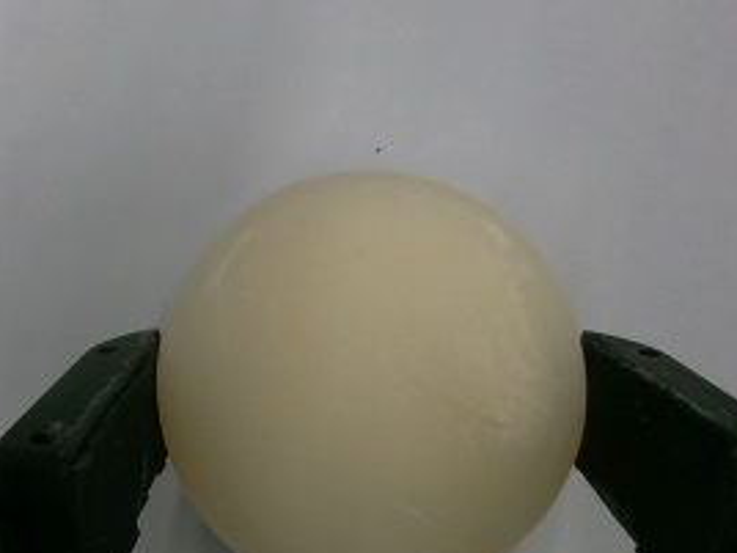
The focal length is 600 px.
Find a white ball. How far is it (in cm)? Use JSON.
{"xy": [369, 361], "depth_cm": 7.6}
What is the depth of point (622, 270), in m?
0.121
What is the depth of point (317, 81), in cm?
12.5
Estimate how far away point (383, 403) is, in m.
0.076
